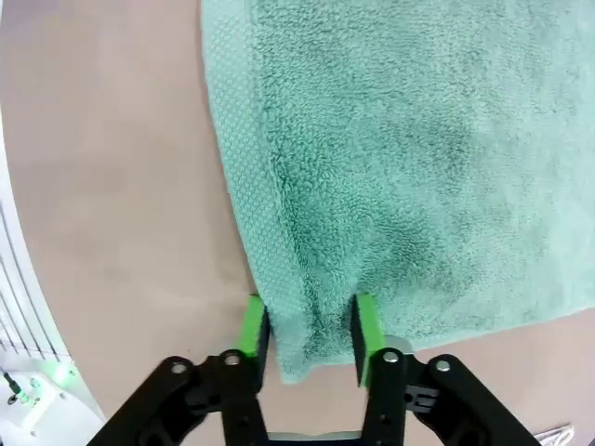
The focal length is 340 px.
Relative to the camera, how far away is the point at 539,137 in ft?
0.41

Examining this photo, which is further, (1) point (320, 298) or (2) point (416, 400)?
(1) point (320, 298)

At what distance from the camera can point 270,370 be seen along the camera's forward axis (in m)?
0.17

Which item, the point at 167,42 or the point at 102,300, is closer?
the point at 167,42

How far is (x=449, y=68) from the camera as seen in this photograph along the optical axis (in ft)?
0.37

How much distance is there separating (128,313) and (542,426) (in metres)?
0.36

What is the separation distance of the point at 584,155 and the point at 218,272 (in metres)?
0.20

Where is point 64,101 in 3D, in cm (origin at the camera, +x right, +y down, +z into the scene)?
(-10.1, -5.4, 11.4)

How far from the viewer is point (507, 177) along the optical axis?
0.427 feet

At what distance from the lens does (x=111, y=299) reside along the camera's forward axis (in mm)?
148

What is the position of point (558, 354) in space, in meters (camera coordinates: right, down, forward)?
(0.189, 0.093, 0.181)

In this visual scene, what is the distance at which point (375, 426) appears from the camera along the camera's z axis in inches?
2.99

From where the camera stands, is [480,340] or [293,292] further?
[480,340]

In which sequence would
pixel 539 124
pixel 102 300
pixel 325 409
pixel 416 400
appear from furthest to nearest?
pixel 325 409, pixel 102 300, pixel 539 124, pixel 416 400

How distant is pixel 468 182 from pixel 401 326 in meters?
0.07

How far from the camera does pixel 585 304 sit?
166mm

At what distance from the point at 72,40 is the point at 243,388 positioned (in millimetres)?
151

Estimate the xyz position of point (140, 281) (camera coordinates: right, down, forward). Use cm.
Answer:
(-7.4, 2.5, 14.5)

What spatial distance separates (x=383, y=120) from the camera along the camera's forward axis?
0.12 metres

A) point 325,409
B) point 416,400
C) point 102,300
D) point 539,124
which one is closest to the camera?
point 416,400

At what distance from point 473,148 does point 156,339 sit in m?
0.17

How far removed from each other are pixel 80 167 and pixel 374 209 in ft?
0.42

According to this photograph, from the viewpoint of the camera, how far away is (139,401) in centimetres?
8.1
